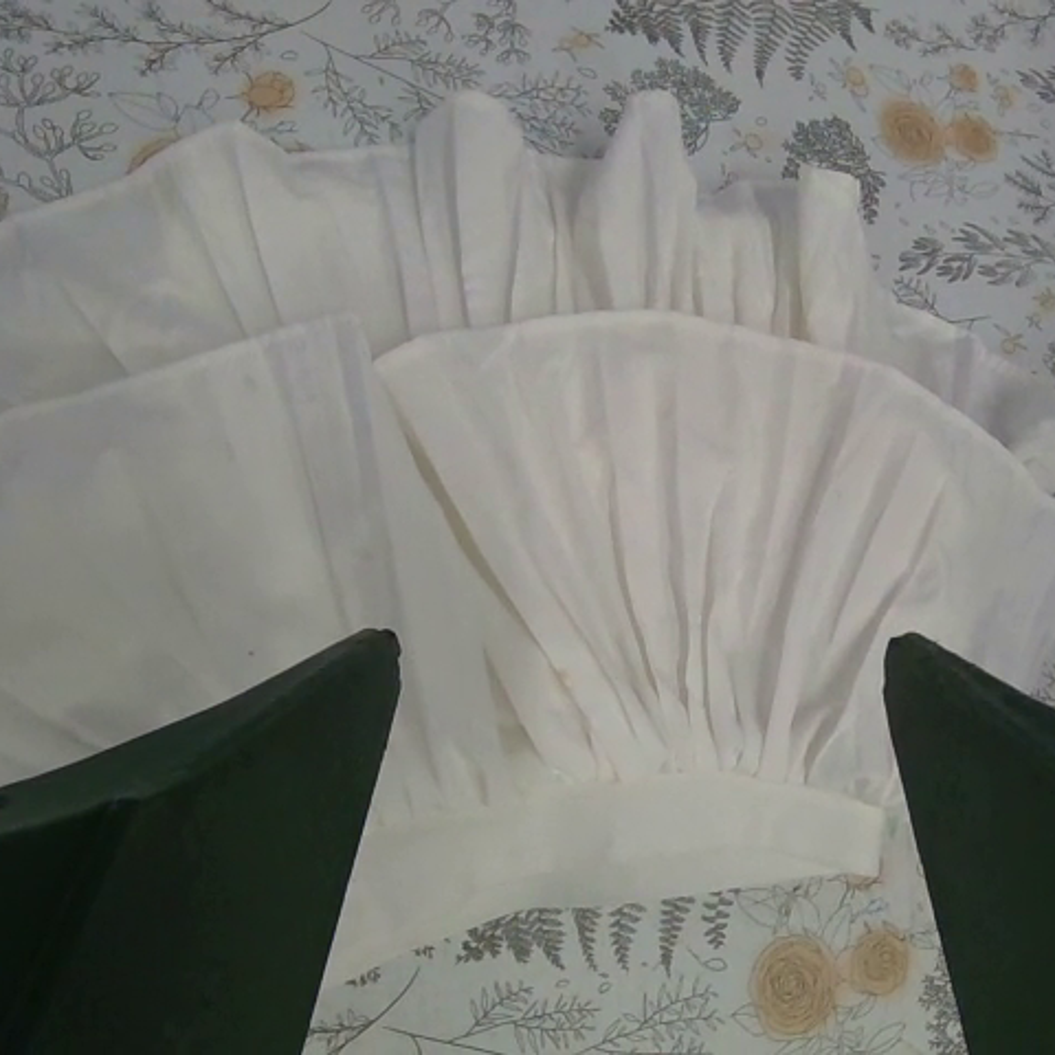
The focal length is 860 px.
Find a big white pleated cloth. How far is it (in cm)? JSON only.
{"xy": [645, 471], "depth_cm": 33.3}
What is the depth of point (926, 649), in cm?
13.2
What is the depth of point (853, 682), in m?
0.341
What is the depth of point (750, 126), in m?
0.429
